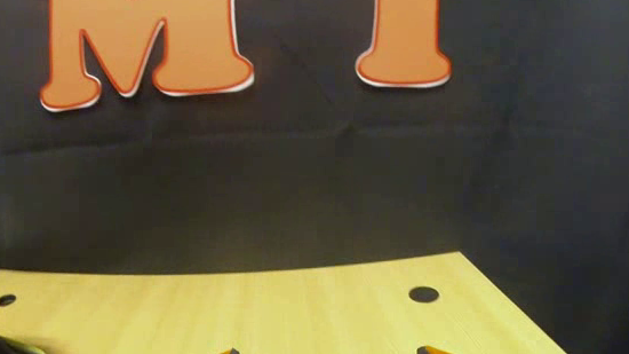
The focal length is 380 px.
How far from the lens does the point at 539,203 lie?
2.117ft

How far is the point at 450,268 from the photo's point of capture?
2.190 feet

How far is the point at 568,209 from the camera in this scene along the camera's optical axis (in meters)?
0.60

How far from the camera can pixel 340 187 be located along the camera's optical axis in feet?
2.02

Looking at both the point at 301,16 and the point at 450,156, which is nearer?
the point at 301,16

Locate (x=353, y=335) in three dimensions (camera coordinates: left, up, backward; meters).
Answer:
(-0.058, -0.264, -0.495)

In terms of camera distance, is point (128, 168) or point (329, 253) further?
point (329, 253)

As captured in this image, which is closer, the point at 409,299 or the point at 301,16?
the point at 301,16

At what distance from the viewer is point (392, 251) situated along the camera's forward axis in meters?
0.69

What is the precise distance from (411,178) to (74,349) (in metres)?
0.66

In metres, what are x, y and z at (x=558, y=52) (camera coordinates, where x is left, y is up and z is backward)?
(-0.454, 0.272, -0.541)

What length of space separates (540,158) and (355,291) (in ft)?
1.51

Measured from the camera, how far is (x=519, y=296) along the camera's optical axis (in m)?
0.71

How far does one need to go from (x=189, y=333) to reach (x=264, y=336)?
120 mm

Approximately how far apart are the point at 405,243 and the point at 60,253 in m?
0.69

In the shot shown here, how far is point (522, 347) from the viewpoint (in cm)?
41.4

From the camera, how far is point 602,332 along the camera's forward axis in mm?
573

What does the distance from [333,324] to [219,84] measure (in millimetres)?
446

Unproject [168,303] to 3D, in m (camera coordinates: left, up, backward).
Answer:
(0.260, -0.250, -0.580)

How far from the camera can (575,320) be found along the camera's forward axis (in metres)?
0.62

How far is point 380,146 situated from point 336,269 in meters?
0.28
